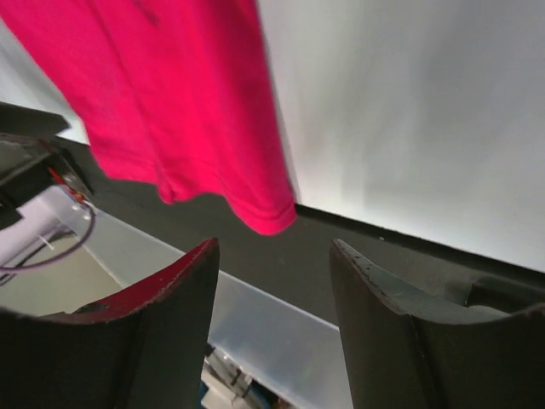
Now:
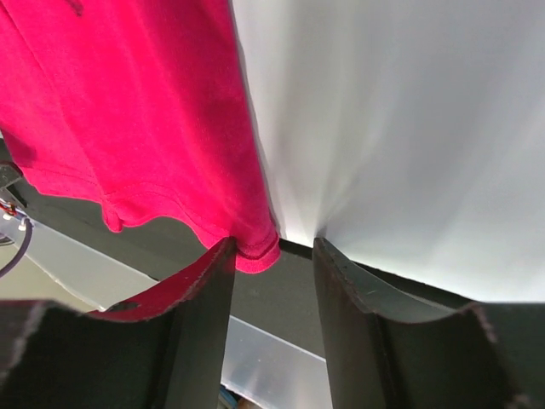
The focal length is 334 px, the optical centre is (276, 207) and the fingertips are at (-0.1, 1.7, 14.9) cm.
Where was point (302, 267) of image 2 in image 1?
[322, 232]
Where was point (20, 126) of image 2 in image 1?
[100, 119]
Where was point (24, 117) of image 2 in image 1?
[104, 110]
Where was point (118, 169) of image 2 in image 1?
[173, 147]
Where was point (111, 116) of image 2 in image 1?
[167, 101]
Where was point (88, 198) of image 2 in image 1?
[146, 179]
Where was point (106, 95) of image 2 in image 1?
[167, 85]
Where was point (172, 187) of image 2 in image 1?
[213, 163]
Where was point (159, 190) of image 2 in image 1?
[204, 166]
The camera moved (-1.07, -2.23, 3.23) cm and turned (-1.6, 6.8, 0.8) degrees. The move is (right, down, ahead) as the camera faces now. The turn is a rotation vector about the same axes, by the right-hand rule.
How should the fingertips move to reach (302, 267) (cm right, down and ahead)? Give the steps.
In image 1: (322, 232)
Lens distortion: small
Corrected for the turn = (322, 232) rotated by (1.6, -6.8, -0.8) degrees = (282, 222)
Parallax in y = 222 − 267 = -45 px
Pixels from centre = 222 − 207 = 15 px
Depth = (focal length × move down − pixels from centre × move ahead) ÷ parallax = (334 × (-2.23) − 15 × 3.23) ÷ (-45) = (-744.82 − 48.45) ÷ (-45) = -793.27 ÷ (-45) = 17.6 cm
Right of the camera = (x − centre x) × depth ÷ focal length = (302 − 276) × 17.6 ÷ 334 = 1.4 cm
Down from the camera = (y − centre y) × depth ÷ focal length = (267 − 207) × 17.6 ÷ 334 = 3.2 cm
From the fingertips = (right, down, depth) − fingertips = (1.4, 3.2, 17.6) − (-0.1, 1.7, 14.9) = (1.5, 1.5, 2.7) cm
Would closing now pinch that exact spot? no
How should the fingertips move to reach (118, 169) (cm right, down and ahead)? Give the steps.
In image 1: (173, 147)
Lens distortion: small
Corrected for the turn = (173, 147) rotated by (1.6, -6.8, -0.8) degrees = (126, 136)
Parallax in y = 136 − 169 = -33 px
Pixels from centre = 136 − 207 = -71 px
Depth = (focal length × move down − pixels from centre × move ahead) ÷ parallax = (334 × (-2.23) − (-71) × 3.23) ÷ (-33) = (-744.82 − (-229.33)) ÷ (-33) = -515.49 ÷ (-33) = 15.6 cm
Right of the camera = (x − centre x) × depth ÷ focal length = (118 − 276) × 15.6 ÷ 334 = -7.4 cm
Down from the camera = (y − centre y) × depth ÷ focal length = (169 − 207) × 15.6 ÷ 334 = -1.8 cm
From the fingertips = (right, down, depth) − fingertips = (-7.4, -1.8, 15.6) − (-0.1, 1.7, 14.9) = (-7.3, -3.5, 0.7) cm
Would closing now pinch that exact spot? no
